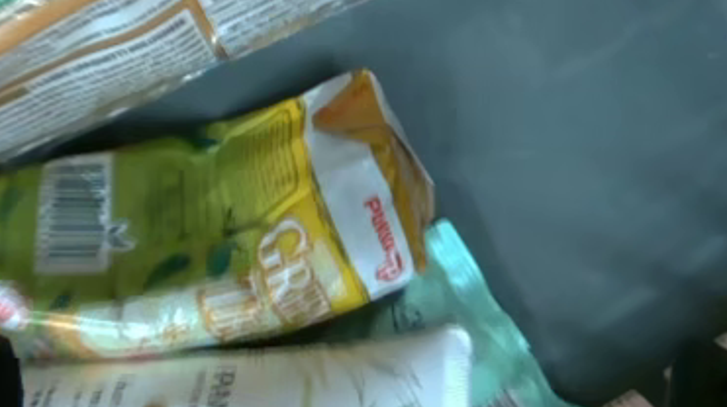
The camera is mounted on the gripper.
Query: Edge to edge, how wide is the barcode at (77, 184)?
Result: Approx. 19 mm
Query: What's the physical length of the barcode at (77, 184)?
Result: Approx. 34 mm
